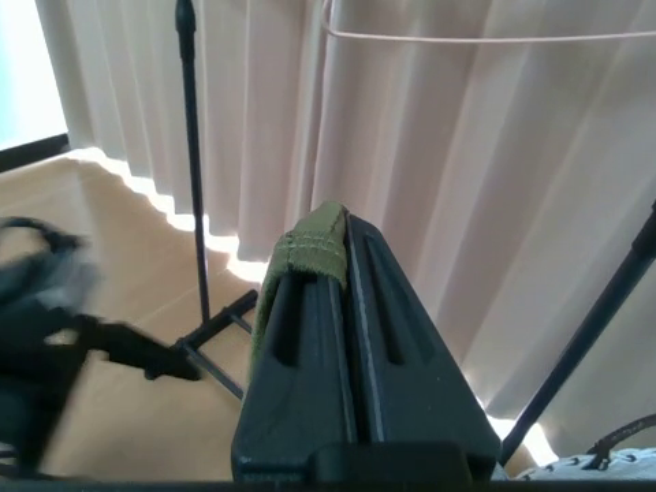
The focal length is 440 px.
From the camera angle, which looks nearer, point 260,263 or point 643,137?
point 643,137

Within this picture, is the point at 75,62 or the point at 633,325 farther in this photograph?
the point at 75,62

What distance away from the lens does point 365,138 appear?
2.943ft

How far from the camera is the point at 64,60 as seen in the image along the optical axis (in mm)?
1320

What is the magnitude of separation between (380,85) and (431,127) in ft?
0.397

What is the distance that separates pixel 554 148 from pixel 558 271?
23.5 centimetres

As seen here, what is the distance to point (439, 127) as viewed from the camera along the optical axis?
805 mm

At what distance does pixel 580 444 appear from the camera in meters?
0.980

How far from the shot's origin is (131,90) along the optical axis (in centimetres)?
121.9

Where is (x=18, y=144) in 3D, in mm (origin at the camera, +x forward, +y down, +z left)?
(1712, -411, 1248)

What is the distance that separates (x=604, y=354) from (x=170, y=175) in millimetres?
1190

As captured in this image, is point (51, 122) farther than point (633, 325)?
Yes

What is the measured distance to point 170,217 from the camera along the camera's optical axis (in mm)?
1459

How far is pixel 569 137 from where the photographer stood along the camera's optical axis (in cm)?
70.2

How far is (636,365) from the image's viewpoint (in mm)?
836

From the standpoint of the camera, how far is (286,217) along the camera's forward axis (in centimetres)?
117.4

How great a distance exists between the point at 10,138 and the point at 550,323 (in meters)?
1.955

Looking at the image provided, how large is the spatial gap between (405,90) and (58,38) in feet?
3.664

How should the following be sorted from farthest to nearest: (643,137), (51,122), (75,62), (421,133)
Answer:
(51,122), (75,62), (421,133), (643,137)

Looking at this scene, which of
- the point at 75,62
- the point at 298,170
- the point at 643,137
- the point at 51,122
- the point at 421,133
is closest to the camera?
the point at 643,137

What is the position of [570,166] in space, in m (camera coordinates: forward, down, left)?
(0.724, -0.127, -0.387)

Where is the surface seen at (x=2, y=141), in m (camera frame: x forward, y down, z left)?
(1.664, -0.412, 1.281)

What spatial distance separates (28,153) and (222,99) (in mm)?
1168
